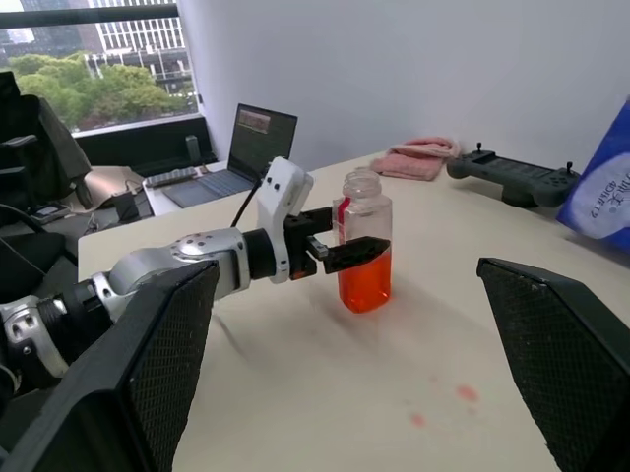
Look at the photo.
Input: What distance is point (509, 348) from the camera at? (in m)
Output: 0.090 m
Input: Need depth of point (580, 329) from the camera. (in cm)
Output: 6.6 cm
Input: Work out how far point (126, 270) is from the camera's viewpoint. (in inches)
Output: 12.5 in
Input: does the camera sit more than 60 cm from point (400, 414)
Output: No
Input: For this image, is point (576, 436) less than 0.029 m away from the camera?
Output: No
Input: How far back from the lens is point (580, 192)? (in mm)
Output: 520 mm
